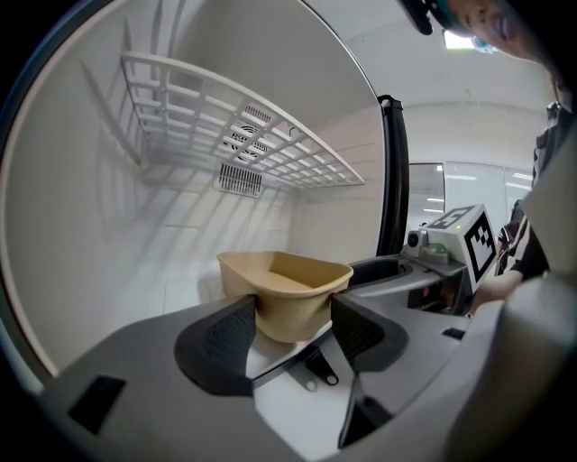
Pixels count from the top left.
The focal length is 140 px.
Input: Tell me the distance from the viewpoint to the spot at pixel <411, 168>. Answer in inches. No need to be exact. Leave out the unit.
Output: 81
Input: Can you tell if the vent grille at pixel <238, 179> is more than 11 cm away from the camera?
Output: Yes.
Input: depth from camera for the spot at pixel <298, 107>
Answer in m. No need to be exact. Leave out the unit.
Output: 0.27
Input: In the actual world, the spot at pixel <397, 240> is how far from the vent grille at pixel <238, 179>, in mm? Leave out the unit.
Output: 336
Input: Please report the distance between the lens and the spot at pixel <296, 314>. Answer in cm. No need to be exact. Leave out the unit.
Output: 8
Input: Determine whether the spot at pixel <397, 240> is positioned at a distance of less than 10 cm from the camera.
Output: No.
